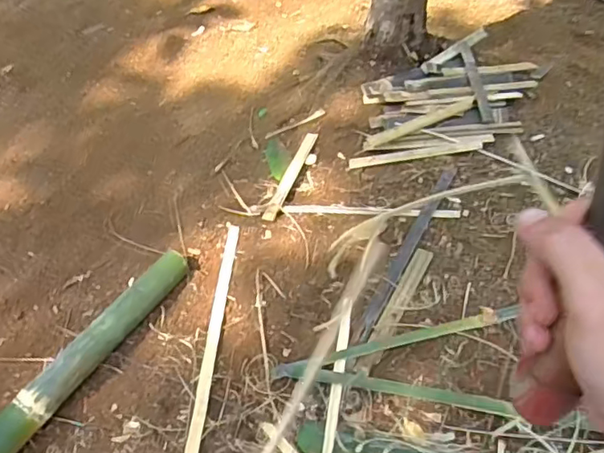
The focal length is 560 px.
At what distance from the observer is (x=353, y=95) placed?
4.020 ft

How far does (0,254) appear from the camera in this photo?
1.081 meters

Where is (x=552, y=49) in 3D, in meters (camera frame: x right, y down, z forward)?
(0.643, -0.455, 1.476)

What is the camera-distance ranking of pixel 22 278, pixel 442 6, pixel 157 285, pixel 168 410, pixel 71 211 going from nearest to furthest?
pixel 168 410 < pixel 157 285 < pixel 22 278 < pixel 71 211 < pixel 442 6

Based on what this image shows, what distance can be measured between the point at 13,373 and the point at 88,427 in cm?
17.7

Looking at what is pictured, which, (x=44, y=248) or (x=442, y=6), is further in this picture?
(x=442, y=6)

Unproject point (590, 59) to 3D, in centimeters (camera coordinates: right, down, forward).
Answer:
(72.4, -42.1, 145.0)

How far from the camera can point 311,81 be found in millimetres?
1343

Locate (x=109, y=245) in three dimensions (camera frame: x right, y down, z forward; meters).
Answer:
(-0.378, 0.037, 1.081)

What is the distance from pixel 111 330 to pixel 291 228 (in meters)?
0.369

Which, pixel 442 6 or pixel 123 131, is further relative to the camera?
pixel 442 6

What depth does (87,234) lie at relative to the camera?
43.56 inches

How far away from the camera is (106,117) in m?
1.395

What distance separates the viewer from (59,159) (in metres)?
1.279

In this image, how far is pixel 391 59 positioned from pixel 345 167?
0.300m

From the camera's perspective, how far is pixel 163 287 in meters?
0.947

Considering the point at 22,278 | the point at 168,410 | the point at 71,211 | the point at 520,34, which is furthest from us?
the point at 520,34

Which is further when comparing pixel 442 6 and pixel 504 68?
pixel 442 6

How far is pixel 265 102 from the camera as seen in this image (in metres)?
1.344

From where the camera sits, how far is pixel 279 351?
2.946 feet

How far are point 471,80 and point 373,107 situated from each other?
217 mm

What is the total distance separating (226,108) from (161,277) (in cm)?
56.4

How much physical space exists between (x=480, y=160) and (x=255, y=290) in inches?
19.91
